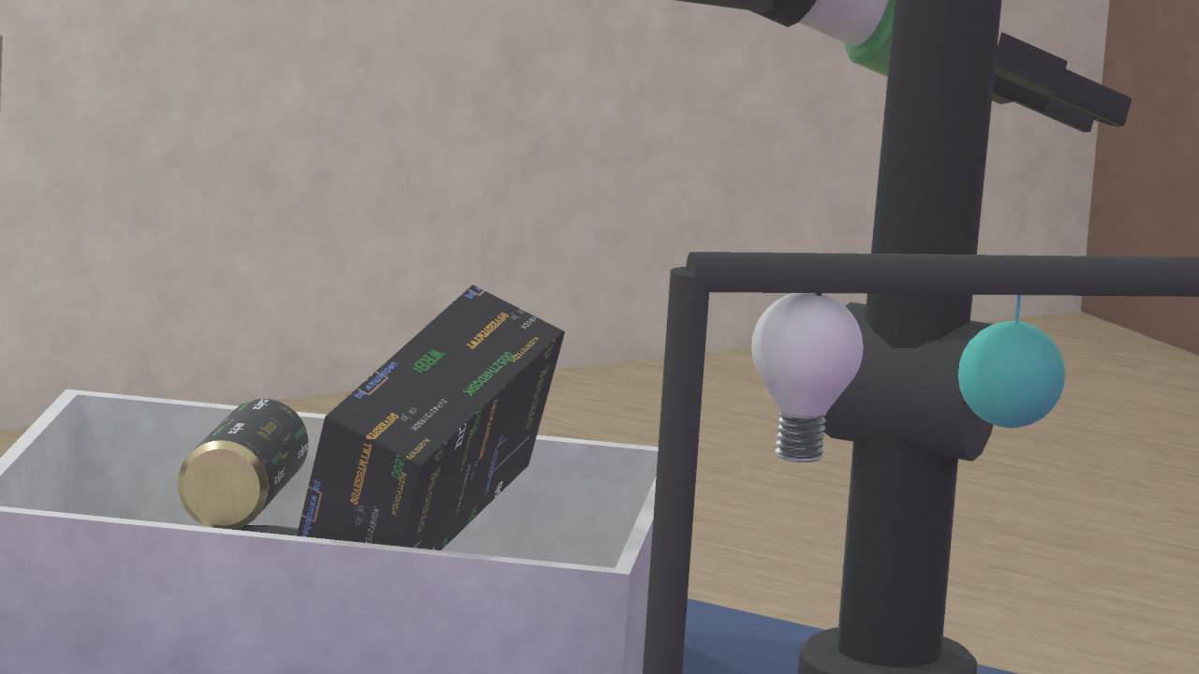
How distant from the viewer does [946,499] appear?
2.714 metres

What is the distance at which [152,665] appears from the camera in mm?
2633

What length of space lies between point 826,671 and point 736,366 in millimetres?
4166

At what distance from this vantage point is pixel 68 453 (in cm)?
285.9

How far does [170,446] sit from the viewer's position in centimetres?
286.6

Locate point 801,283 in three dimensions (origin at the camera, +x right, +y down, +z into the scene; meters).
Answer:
(0.105, -0.028, 2.457)

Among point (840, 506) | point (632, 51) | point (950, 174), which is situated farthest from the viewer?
point (632, 51)

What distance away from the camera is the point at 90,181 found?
629.9cm

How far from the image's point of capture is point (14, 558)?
2.629m

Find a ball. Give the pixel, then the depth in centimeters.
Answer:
(1012,374), 248.0 centimeters

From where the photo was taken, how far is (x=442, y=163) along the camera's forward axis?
660.9cm

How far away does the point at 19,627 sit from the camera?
2.638 m

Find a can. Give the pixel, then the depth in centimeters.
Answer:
(243, 464), 269.8 centimeters

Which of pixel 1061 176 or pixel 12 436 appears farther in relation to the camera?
pixel 1061 176

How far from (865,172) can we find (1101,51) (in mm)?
466

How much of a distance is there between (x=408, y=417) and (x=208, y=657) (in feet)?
0.576

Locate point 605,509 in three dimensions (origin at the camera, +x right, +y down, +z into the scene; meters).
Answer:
(0.004, 0.104, 2.840)

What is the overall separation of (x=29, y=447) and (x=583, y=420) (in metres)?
3.804

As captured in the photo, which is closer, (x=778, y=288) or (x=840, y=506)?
(x=778, y=288)
